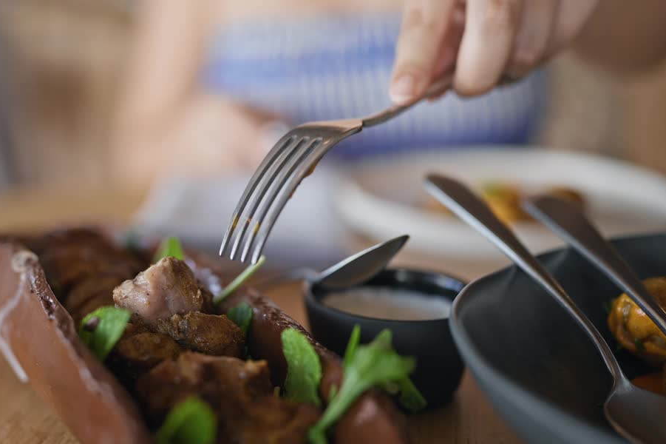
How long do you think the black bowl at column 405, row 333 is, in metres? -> 0.074
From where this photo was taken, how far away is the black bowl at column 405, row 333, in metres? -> 0.453
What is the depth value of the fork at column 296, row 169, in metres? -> 0.454
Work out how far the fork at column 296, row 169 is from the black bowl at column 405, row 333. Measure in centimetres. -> 8.1
